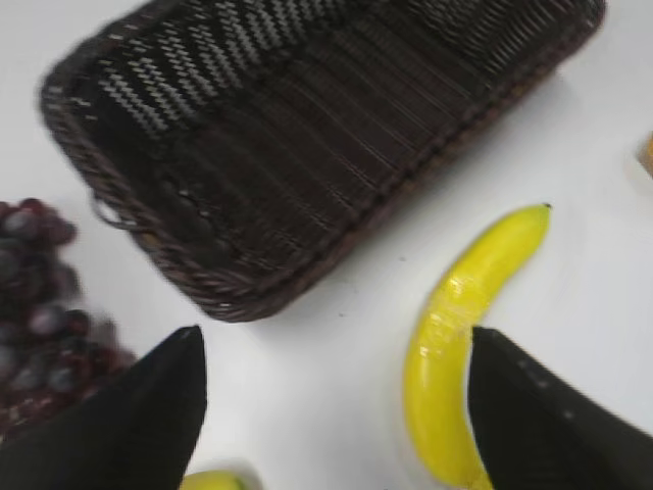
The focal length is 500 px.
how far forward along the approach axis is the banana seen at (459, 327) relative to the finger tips 16.9 centimeters
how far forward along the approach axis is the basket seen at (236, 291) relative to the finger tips 11.5 centimeters
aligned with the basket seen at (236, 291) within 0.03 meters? No
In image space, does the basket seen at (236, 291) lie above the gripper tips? Yes
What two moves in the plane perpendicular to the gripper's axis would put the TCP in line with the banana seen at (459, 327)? Right: 7.8 centimeters, down: 9.2 centimeters
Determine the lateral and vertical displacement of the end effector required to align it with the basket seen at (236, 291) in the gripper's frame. Left: 4.8 centimeters, down: 4.0 centimeters
